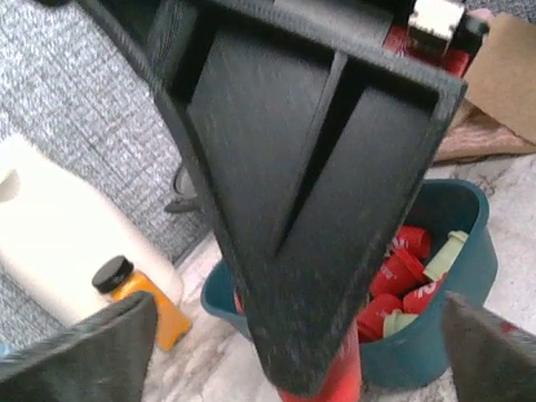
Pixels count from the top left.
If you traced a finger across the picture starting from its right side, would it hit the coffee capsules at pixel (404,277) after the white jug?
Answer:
No.
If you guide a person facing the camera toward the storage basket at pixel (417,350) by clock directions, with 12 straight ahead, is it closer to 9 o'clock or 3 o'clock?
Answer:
9 o'clock.
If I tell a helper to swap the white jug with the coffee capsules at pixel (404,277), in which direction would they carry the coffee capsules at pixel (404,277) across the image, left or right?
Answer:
Left.
